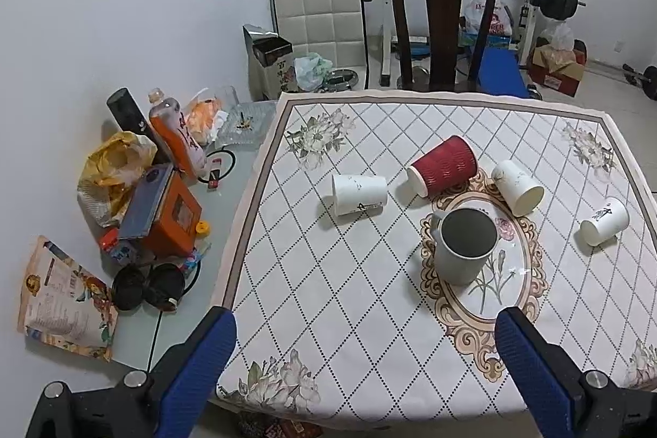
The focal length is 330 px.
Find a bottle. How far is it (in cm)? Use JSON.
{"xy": [166, 119], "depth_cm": 53.4}
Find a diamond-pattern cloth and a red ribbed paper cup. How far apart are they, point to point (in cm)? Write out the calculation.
Diamond-pattern cloth: pixel (344, 341), depth ~ 46.1 cm
Red ribbed paper cup: pixel (449, 165), depth ~ 55.7 cm
Gap across the image ~ 32.2 cm
Depth gap = 55.7 - 46.1 = 9.6 cm
Straight-line distance = sqrt(gap across the image**2 + depth gap**2) = sqrt(32.2**2 + 9.6**2) = 33.6 cm
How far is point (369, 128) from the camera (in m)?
0.719
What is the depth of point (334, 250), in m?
0.550
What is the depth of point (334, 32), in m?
1.330
